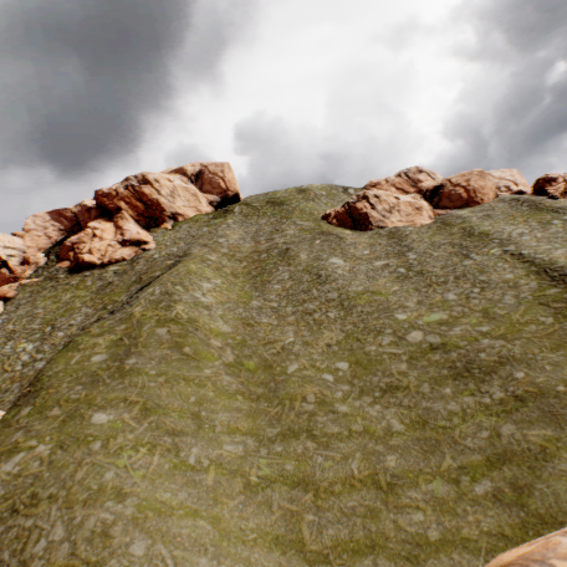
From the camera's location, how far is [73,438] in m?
21.6

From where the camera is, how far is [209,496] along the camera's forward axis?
58.9ft

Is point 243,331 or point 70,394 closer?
point 70,394

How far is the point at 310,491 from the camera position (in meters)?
18.3

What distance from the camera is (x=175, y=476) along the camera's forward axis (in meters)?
18.8

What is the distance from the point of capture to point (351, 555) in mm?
15136

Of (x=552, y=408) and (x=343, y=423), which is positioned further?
(x=343, y=423)

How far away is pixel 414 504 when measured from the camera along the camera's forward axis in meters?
16.4

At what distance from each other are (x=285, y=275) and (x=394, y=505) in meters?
29.6

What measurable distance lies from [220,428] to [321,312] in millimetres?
14894

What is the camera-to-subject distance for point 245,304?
126 feet

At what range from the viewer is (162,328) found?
3242cm

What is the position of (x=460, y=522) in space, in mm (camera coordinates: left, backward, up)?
(-6773, -15133, -9052)

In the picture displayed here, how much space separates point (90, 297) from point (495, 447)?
1999 inches

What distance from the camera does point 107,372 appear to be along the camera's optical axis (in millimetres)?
27615

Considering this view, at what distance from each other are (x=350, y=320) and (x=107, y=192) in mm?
55591

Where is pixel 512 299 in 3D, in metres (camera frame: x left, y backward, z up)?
(-16.99, -28.04, -1.13)

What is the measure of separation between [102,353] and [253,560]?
65.6 feet

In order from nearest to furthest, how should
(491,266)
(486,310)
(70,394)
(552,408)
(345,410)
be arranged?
1. (552,408)
2. (345,410)
3. (70,394)
4. (486,310)
5. (491,266)

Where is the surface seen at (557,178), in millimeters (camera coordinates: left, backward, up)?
(-37907, -50812, 14518)

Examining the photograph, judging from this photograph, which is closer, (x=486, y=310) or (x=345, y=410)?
(x=345, y=410)

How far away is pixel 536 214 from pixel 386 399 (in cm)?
3209

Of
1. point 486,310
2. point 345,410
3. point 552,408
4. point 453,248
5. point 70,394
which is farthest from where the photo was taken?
point 453,248
